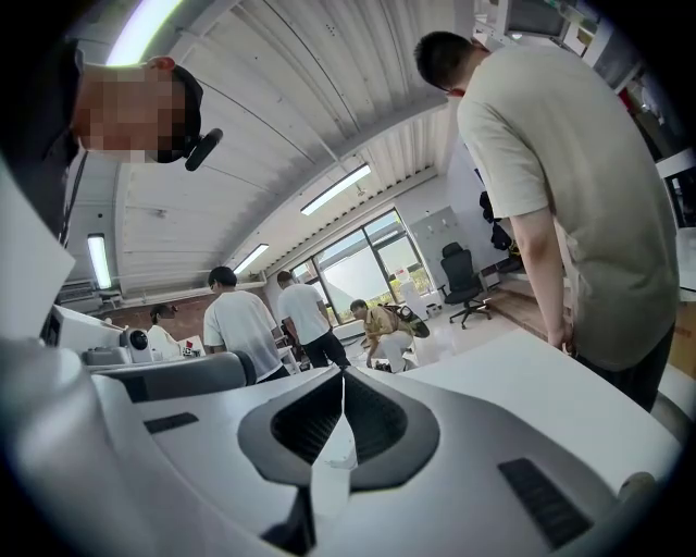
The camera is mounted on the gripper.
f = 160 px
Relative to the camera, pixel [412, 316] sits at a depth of 193 centimeters.
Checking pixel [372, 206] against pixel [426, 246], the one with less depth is pixel [426, 246].
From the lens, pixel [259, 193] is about 200 centimeters away.
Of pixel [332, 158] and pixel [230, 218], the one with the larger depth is pixel [230, 218].
